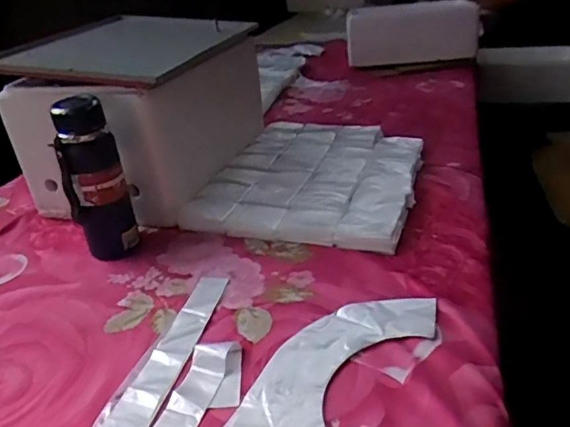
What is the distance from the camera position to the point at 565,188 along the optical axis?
125.5 centimetres

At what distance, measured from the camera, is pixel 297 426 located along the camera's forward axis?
1.649 feet

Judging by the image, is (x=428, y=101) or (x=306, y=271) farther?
(x=428, y=101)

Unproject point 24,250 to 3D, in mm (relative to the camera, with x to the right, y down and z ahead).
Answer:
(-412, 58, 833)

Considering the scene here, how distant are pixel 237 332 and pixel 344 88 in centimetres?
83.3

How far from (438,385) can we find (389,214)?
294 mm

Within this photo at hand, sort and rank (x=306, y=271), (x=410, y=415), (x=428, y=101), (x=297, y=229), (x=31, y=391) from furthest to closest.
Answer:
1. (x=428, y=101)
2. (x=297, y=229)
3. (x=306, y=271)
4. (x=31, y=391)
5. (x=410, y=415)

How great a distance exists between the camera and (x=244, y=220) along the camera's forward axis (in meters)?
0.81

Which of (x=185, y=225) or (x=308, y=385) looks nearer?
(x=308, y=385)

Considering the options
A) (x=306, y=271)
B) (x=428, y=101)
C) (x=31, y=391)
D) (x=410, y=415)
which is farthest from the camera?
(x=428, y=101)

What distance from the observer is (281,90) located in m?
1.37

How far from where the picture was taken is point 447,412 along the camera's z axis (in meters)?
0.51

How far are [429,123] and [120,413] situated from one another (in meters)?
0.88

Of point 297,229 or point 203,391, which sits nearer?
point 203,391

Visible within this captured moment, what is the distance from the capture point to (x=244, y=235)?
0.80 meters

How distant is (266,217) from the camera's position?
2.663 ft

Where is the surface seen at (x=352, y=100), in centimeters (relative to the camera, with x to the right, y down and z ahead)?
(16.0, -26.7, 124.7)

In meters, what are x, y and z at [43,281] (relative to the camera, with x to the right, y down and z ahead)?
(-0.346, 0.097, 0.757)

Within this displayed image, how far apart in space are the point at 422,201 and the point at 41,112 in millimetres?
604

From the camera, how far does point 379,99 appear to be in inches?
47.74

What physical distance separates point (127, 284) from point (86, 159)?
18.0cm

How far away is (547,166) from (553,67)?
1.691 ft

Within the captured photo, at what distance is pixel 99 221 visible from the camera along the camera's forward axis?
753 millimetres
